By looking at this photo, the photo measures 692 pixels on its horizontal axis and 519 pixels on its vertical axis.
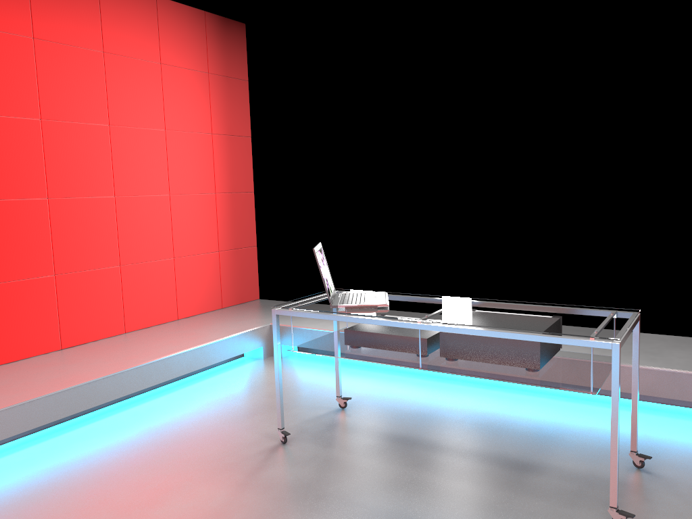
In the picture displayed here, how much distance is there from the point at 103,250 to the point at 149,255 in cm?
40

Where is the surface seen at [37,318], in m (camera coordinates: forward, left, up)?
(3.83, 1.97, -0.38)

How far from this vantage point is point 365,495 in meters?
2.43

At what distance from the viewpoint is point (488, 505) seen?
2326 millimetres

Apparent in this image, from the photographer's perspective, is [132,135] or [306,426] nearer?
[306,426]

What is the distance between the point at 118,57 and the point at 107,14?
0.95 feet

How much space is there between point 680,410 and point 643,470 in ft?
2.74

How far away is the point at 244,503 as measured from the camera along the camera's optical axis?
2404 mm

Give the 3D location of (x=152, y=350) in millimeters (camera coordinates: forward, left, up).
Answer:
(3881, 1254, -589)

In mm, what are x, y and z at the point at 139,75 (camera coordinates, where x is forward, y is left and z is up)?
(4426, 1525, 1360)

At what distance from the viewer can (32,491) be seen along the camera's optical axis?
8.41 feet

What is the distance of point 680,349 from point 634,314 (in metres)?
1.34

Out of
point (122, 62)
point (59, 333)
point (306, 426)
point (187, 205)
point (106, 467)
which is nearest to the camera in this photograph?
point (106, 467)

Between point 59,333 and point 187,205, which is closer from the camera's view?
point 59,333

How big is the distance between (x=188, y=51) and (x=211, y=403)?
9.38ft

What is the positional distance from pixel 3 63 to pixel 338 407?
286cm

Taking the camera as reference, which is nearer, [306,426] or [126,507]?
[126,507]

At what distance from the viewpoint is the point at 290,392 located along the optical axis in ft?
12.2

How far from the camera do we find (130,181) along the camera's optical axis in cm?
439

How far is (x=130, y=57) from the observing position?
435cm

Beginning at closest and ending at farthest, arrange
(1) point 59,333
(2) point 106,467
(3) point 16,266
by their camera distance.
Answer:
1. (2) point 106,467
2. (3) point 16,266
3. (1) point 59,333

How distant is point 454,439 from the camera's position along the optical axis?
2.94 metres

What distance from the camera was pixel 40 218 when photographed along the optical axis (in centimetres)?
383
